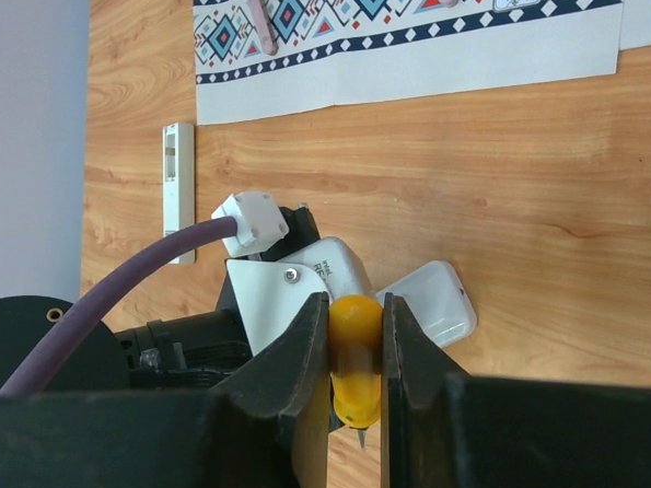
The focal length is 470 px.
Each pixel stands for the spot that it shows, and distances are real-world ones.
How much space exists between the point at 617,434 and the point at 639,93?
24.0 cm

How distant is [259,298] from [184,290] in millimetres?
368

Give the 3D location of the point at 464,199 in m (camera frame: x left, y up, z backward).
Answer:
(-0.085, 0.027, -0.282)

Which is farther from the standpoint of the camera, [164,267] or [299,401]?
[164,267]

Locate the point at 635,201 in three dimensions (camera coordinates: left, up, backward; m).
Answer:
(-0.149, 0.020, -0.216)

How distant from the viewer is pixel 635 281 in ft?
0.709

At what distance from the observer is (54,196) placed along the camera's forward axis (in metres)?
0.787

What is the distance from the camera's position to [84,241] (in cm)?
76.7

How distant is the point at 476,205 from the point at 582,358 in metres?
0.102

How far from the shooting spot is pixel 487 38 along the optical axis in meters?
0.268

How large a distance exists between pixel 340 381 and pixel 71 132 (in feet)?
2.637

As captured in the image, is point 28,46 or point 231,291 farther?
point 28,46

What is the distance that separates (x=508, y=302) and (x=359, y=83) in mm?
186

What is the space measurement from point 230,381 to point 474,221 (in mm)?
226

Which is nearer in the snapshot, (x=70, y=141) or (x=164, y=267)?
(x=164, y=267)

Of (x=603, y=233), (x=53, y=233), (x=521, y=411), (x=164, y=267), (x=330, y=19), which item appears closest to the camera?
(x=521, y=411)

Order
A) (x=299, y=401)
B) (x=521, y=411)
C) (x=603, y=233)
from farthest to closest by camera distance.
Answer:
(x=603, y=233) → (x=299, y=401) → (x=521, y=411)

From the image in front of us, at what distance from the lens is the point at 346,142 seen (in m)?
0.353

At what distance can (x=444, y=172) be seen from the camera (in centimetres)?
29.2

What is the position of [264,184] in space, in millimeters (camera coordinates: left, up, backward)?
(54, 53, -427)

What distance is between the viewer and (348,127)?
35.2 cm

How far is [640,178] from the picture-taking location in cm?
21.4

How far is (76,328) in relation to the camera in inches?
5.82
